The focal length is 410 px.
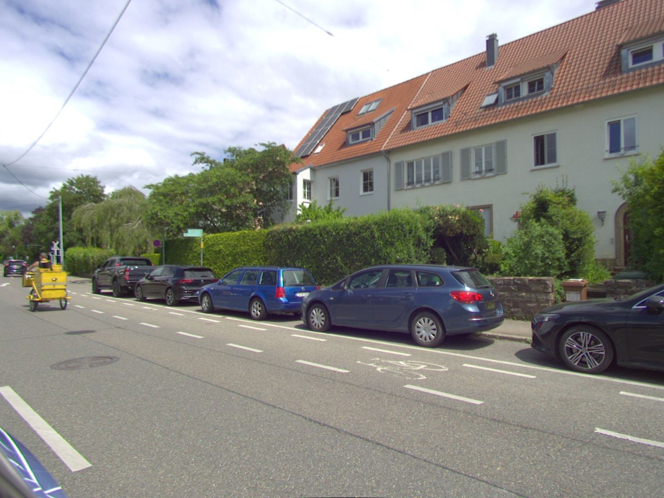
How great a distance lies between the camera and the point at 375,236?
13.4 metres

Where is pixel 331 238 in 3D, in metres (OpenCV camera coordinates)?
(0.00, -0.35, 14.74)

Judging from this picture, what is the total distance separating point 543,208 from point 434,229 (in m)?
3.61

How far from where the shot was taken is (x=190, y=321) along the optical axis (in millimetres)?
11506

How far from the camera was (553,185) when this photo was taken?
17340mm

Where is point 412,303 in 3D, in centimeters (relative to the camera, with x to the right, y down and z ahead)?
(149, 97, 760)

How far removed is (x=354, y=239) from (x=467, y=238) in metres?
4.57

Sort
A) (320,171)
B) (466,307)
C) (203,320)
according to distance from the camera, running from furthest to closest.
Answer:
(320,171) → (203,320) → (466,307)

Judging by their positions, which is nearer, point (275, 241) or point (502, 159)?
point (275, 241)

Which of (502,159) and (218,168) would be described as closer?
(502,159)

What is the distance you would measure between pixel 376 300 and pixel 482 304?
79.4 inches

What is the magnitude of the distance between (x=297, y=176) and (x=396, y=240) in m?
15.1

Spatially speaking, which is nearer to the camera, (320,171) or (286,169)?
(286,169)

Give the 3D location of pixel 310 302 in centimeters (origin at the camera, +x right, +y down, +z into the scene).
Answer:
(-49, 117, 936)

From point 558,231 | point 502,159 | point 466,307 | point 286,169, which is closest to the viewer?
point 466,307

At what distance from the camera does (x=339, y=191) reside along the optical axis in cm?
2625

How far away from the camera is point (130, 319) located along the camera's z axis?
459 inches

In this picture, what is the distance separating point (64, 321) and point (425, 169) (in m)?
21.1

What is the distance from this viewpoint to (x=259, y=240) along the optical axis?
18.0 meters

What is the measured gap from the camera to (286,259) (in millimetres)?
16551

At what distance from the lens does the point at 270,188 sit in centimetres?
2350

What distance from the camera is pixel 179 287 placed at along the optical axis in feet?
47.4

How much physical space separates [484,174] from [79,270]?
3776 cm
